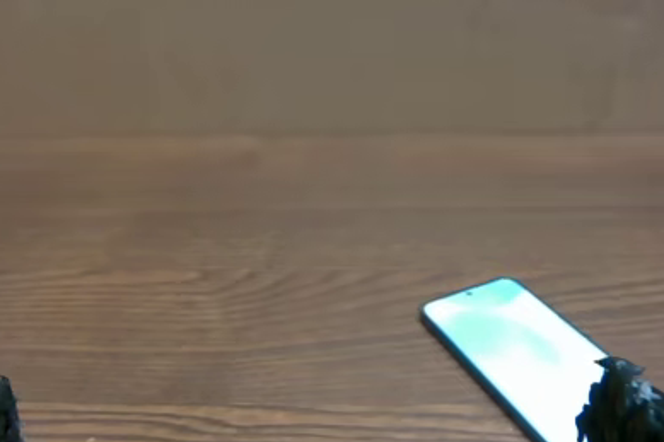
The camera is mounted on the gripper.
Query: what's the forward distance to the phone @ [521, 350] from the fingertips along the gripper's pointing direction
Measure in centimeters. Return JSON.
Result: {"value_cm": 18.0}
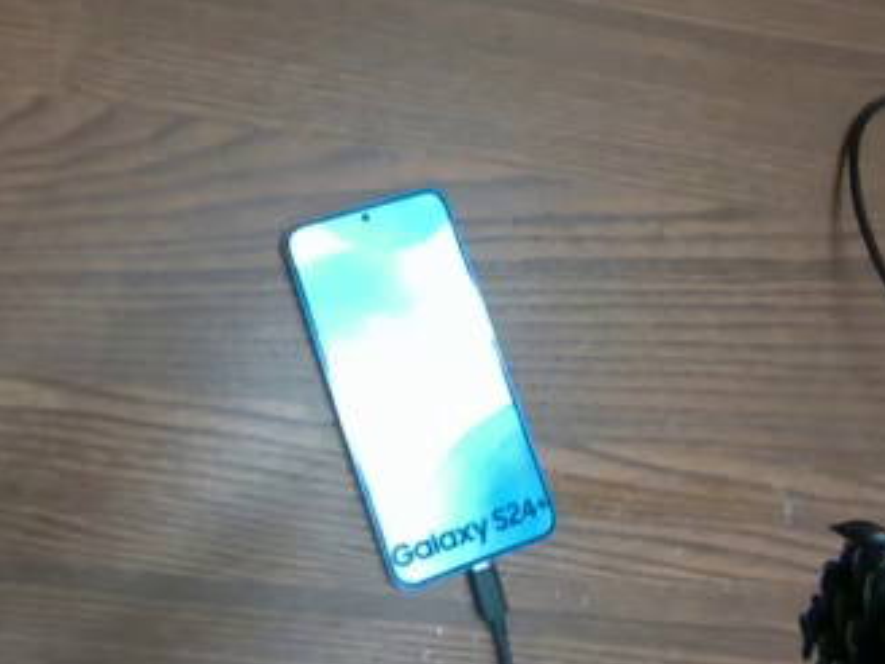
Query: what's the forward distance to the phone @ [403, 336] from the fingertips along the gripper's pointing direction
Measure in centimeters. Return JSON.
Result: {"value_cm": 25.7}
